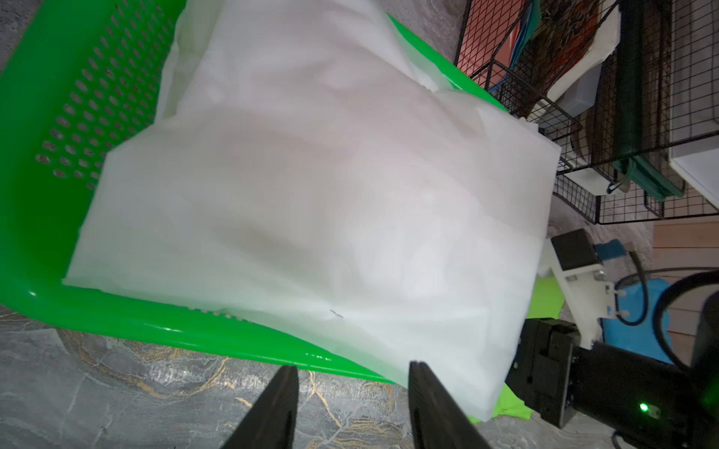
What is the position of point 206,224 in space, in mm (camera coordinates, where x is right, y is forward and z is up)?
(-73, 125, 1)

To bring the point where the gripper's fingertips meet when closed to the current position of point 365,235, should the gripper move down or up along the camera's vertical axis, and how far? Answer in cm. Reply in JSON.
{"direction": "up", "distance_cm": 4.6}

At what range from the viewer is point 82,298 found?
0.400 ft

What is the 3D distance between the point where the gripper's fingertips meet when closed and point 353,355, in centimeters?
6.6

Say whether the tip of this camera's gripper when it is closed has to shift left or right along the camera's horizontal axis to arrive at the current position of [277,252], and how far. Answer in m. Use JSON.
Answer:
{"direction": "left", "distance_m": 0.041}

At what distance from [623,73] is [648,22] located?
7.7 cm

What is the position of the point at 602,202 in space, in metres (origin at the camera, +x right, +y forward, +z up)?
(0.484, 0.489, 0.044)

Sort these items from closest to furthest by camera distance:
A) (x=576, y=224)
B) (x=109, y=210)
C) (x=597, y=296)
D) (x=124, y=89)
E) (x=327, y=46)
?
(x=109, y=210), (x=327, y=46), (x=124, y=89), (x=597, y=296), (x=576, y=224)

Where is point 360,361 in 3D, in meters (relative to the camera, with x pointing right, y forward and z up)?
(0.004, 0.160, -0.080)

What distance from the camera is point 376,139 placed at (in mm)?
152

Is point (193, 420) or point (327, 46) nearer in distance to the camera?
point (327, 46)

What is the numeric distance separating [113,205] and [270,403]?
0.115 m

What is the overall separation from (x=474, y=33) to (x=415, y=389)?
1.388ft

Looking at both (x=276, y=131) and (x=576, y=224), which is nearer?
(x=276, y=131)

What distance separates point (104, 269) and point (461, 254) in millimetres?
194

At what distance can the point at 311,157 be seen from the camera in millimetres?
142

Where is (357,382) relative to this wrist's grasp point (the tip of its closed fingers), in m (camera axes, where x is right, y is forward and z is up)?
(0.003, 0.184, -0.112)

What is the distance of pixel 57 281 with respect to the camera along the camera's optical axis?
122mm

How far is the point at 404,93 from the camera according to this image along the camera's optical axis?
0.163 metres

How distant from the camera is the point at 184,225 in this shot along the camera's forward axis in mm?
123

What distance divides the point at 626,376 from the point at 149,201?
0.313 metres

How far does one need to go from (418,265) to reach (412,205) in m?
0.034

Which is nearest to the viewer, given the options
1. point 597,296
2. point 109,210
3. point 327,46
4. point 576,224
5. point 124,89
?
point 109,210

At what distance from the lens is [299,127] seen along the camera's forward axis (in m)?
0.143

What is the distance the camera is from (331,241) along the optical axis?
0.140 meters

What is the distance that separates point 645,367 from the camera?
17.3 centimetres

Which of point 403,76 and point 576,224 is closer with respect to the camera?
point 403,76
